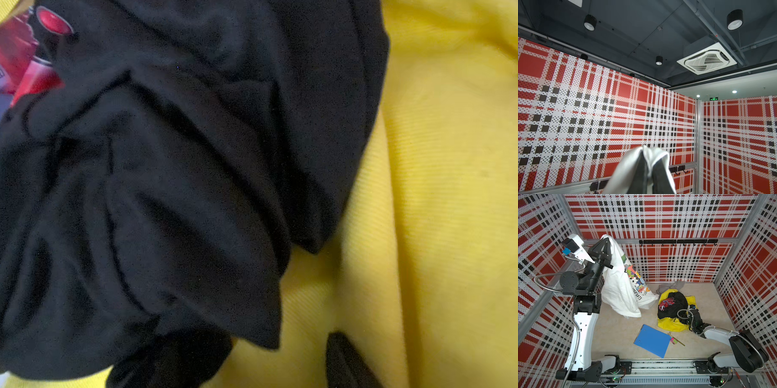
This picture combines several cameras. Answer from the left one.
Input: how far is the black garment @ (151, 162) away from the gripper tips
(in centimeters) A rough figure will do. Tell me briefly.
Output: The gap is 7 cm.
